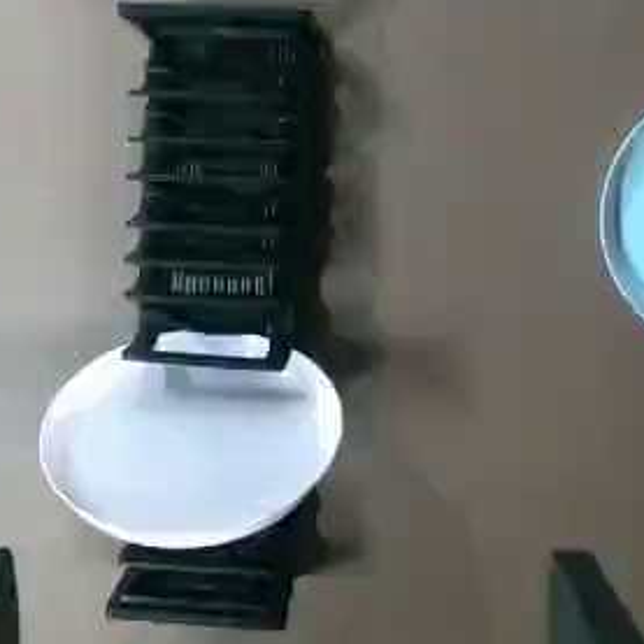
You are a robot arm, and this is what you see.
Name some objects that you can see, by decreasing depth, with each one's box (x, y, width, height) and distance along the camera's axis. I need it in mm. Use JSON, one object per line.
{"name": "black dish rack", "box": [107, 2, 228, 628], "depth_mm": 594}
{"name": "white plate", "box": [40, 332, 302, 217], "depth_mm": 567}

